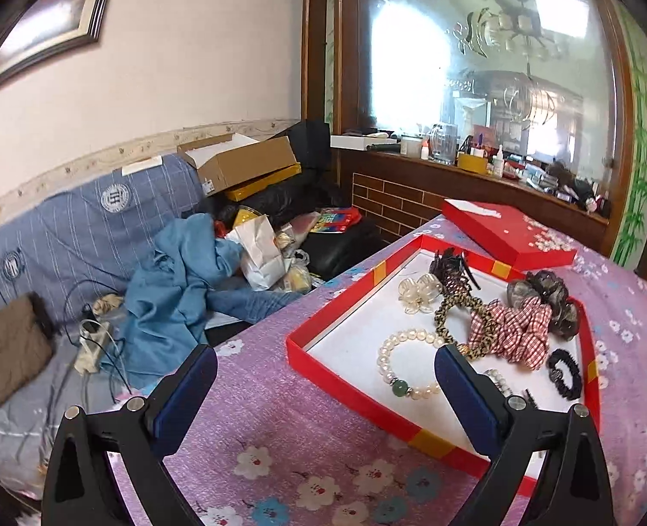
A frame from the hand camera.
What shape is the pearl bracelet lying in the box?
It is roughly a round ring.
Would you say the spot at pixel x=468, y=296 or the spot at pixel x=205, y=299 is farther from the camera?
Between the spot at pixel x=468, y=296 and the spot at pixel x=205, y=299, the object deeper in the scene is the spot at pixel x=205, y=299.
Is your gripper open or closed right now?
It is open.
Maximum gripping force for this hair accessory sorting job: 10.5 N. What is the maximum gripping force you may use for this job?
10.5 N
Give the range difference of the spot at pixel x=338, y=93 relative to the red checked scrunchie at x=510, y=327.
Relative to the camera, the spot at pixel x=338, y=93 is deeper than the red checked scrunchie at x=510, y=327 by 88.2 cm.
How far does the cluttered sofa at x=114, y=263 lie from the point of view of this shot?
The z-distance from the camera to the cluttered sofa at x=114, y=263 is 77.5 cm.
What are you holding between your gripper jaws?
You aren't holding anything.
